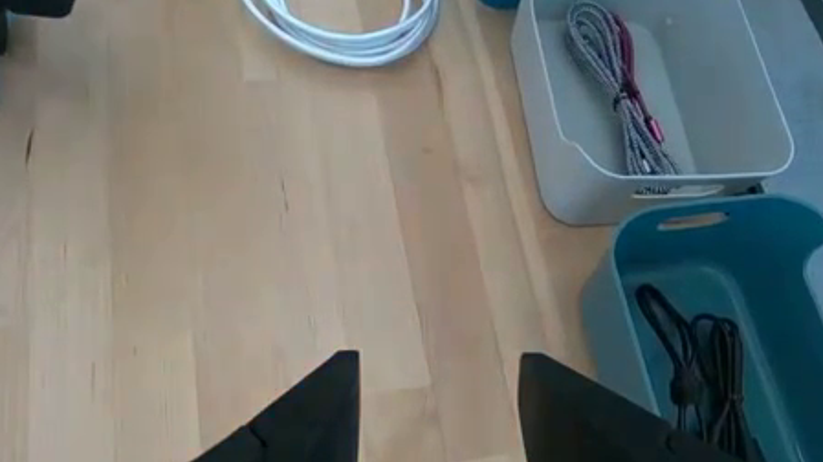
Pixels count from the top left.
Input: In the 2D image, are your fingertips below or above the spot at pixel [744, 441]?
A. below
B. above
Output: B. above
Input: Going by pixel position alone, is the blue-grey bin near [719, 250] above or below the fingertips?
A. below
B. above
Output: B. above
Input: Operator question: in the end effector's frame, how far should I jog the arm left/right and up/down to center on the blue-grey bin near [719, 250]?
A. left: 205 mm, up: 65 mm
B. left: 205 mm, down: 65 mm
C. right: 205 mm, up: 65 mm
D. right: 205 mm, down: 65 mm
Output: D. right: 205 mm, down: 65 mm
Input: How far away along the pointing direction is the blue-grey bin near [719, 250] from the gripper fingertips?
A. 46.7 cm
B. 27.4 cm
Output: B. 27.4 cm
